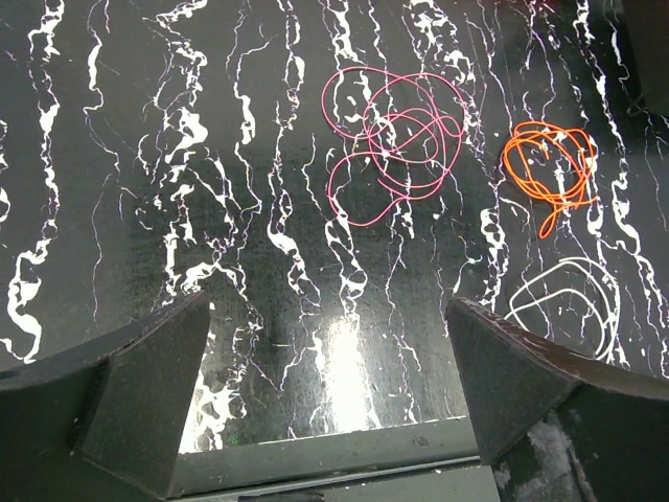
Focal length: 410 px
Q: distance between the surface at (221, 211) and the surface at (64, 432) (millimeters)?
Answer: roughly 325 mm
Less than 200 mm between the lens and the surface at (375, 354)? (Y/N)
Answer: N
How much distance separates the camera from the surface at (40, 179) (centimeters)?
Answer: roughly 35.4 cm
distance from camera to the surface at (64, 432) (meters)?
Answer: roughly 0.067 m
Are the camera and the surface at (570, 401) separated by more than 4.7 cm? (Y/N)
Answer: Y
